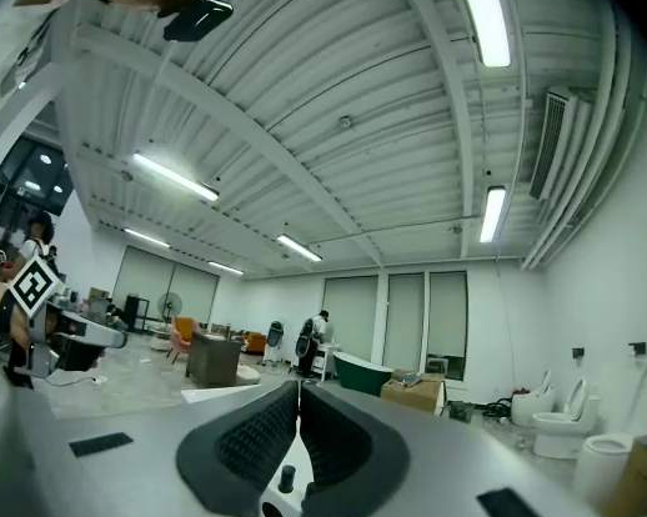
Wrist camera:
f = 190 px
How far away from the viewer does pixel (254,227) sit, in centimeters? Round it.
374 cm.
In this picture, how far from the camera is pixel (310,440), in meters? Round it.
0.08 m.
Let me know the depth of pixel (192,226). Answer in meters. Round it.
3.79 m.
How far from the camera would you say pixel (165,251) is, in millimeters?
4686 mm.
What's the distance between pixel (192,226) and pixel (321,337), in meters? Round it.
4.00 m.
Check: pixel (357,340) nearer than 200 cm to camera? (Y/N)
N.
